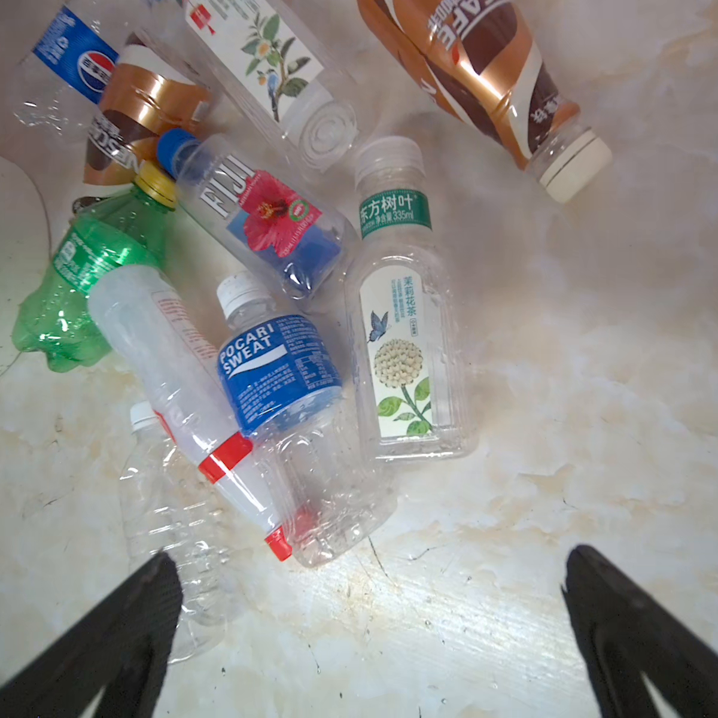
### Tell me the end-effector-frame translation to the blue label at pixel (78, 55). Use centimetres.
Left: 21.9 cm, then up: 13.1 cm, then forward: 30.6 cm.

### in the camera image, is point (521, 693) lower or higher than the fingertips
Lower.

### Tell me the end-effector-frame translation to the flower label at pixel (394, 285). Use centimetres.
Right: 1.4 cm, then up: 2.1 cm, then forward: 12.6 cm.

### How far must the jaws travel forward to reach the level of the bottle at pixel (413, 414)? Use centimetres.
9.3 cm.

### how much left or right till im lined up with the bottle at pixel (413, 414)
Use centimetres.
Right: 2.2 cm.

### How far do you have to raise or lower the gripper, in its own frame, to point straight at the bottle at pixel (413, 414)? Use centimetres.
Down: 2.7 cm.

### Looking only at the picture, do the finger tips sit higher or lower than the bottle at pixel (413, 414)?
Lower.

